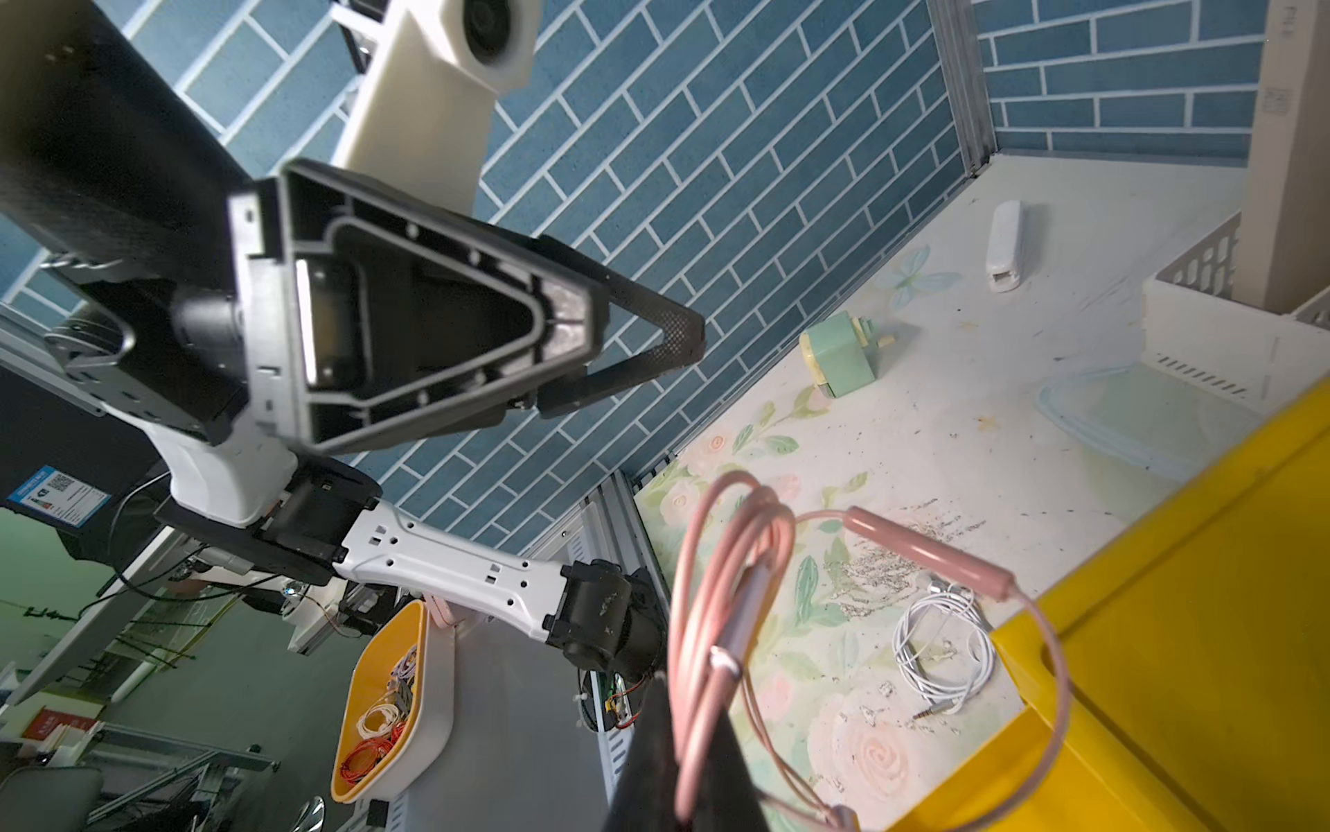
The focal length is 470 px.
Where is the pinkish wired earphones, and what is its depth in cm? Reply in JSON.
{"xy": [720, 577], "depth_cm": 8.0}
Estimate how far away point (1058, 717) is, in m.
0.148
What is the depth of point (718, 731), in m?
0.078
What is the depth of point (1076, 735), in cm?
14.8
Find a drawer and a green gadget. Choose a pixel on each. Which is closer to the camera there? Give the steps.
Drawer: pixel (1178, 597), depth: about 15.3 cm
Green gadget: pixel (841, 354), depth: about 53.2 cm
Compare the depths: 15.3 < 53.2
Closer: drawer
